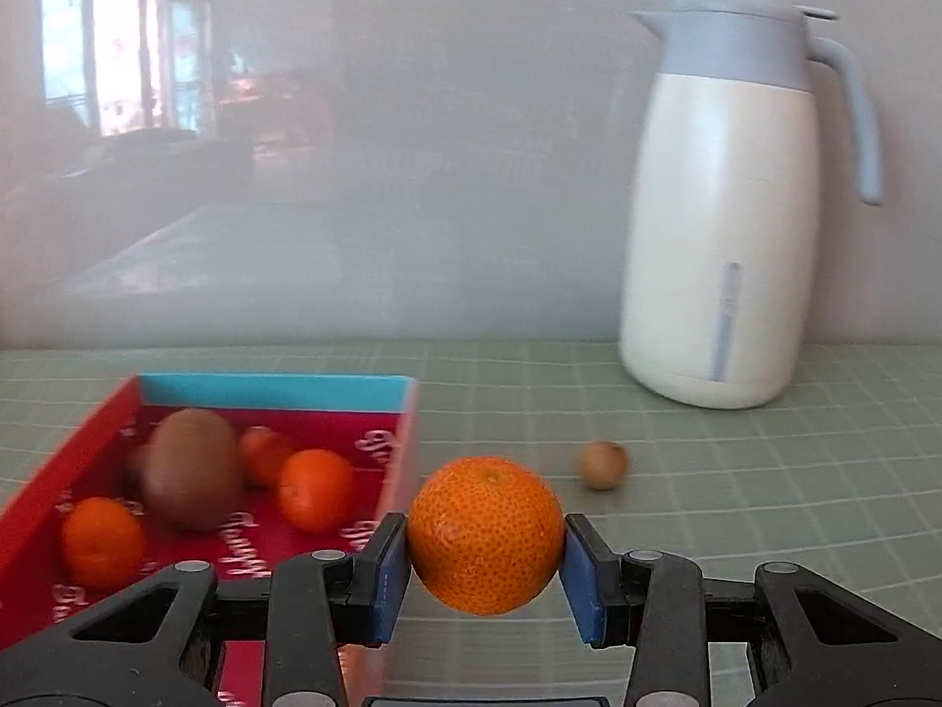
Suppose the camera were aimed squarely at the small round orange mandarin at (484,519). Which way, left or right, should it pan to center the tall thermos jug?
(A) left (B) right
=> B
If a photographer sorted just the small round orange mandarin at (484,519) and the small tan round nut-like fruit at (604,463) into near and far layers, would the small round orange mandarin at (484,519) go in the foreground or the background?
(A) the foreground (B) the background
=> A
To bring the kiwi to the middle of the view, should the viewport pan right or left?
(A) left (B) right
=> A
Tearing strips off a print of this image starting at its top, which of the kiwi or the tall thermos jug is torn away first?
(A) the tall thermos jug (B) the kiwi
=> A
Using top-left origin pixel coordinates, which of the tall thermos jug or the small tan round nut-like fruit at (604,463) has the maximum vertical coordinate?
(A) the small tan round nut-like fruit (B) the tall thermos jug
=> A
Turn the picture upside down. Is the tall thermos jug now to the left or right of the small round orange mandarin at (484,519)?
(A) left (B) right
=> A
